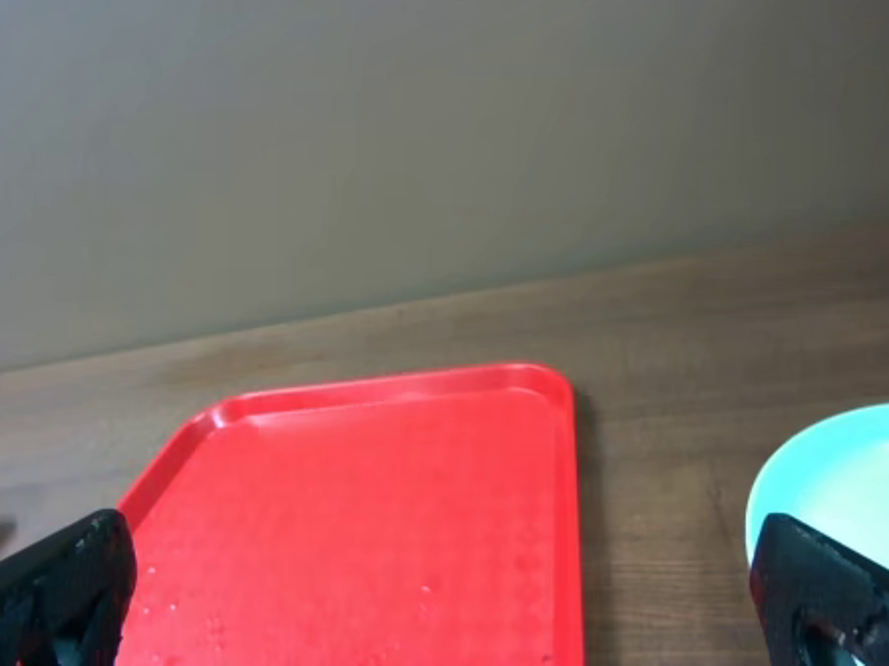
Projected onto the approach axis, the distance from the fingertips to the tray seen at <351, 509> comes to 22.6 centimetres.
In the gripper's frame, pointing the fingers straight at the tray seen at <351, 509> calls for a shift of 5.7 centimetres left and 19.8 centimetres down.
